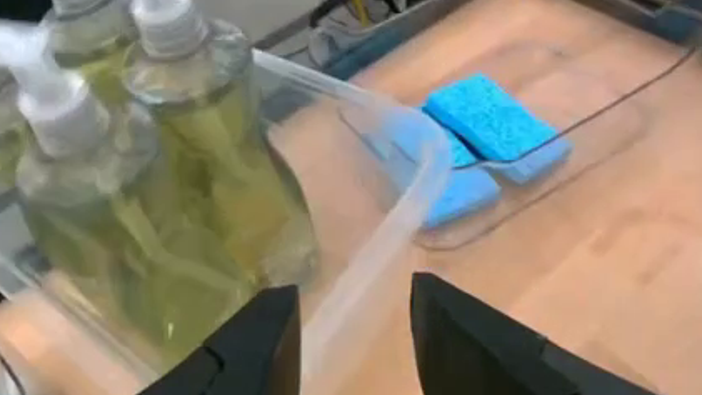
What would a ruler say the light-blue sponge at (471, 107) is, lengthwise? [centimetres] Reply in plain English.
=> Measured along its longest side, the light-blue sponge at (471, 107) is about 10.7 centimetres.
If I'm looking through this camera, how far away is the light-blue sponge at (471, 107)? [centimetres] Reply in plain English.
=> Relative to the camera, the light-blue sponge at (471, 107) sits at a depth of 43.7 centimetres.
